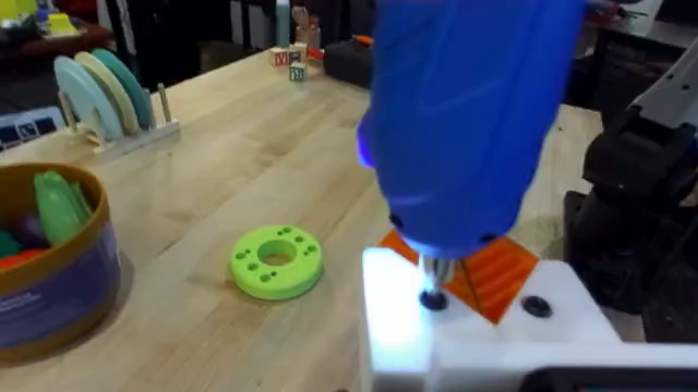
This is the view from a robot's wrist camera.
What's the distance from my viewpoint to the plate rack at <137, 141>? 21.9 inches
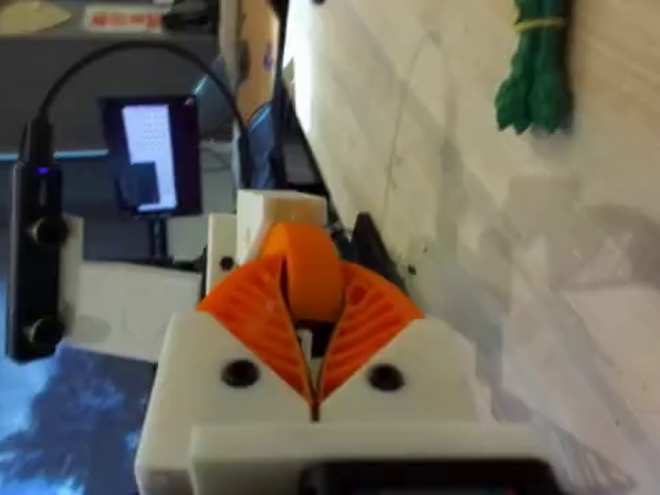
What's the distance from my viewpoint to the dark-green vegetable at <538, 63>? 10.4 inches
